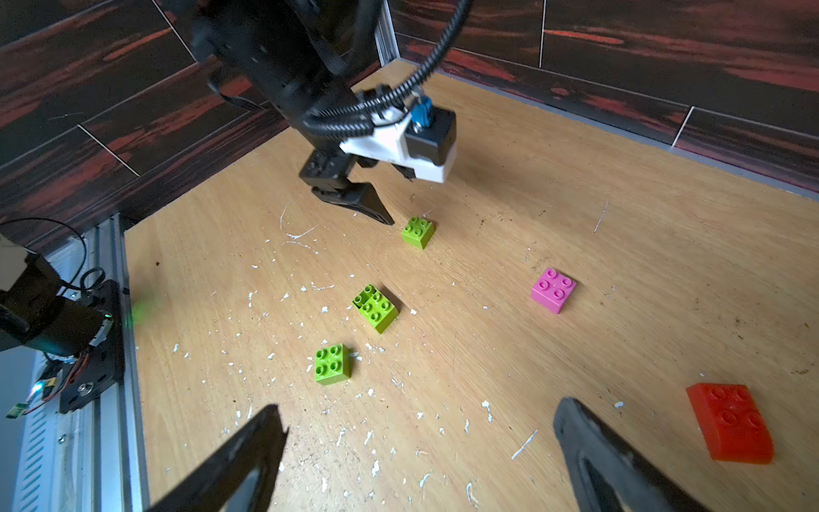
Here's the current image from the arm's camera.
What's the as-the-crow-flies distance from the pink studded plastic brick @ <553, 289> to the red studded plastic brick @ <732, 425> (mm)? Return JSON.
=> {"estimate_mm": 149}
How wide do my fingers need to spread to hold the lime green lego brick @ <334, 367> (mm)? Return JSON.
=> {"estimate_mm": 36}
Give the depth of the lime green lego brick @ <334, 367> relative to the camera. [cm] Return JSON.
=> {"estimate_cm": 30.0}
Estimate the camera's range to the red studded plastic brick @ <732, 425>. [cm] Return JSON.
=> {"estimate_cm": 20.8}
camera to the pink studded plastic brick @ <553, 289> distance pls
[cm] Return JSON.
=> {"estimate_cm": 29.5}
